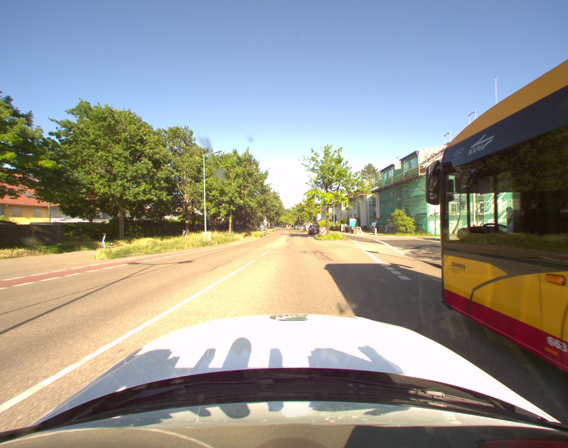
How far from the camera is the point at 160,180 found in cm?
2214

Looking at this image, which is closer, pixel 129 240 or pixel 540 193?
pixel 540 193

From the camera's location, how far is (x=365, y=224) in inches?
1817

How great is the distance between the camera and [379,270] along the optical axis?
309 inches

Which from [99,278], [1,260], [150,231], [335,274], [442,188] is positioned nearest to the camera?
[442,188]

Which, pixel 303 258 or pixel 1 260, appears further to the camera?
pixel 1 260

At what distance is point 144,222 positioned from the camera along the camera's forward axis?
30.4 m

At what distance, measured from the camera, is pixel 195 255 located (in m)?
13.7

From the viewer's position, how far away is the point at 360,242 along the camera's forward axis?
59.7ft

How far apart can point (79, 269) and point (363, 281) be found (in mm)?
11699

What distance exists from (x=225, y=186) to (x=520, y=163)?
25.9m

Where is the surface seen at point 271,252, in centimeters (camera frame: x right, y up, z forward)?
(-69, -159, 1335)

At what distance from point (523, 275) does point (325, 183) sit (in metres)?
23.4

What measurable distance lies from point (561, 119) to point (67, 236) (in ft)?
91.2

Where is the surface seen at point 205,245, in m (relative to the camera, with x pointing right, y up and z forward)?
(-6.73, -1.87, 20.36)

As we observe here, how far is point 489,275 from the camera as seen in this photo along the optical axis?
2843 millimetres

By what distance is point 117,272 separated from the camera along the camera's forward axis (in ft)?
29.3

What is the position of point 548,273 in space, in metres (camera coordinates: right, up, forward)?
(2.38, -0.44, 2.11)

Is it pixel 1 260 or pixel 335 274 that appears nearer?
pixel 335 274

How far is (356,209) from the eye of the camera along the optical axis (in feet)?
170

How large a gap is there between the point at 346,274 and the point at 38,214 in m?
50.2

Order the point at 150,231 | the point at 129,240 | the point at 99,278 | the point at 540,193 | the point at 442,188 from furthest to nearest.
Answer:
the point at 150,231
the point at 129,240
the point at 99,278
the point at 442,188
the point at 540,193

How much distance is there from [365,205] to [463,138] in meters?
44.9
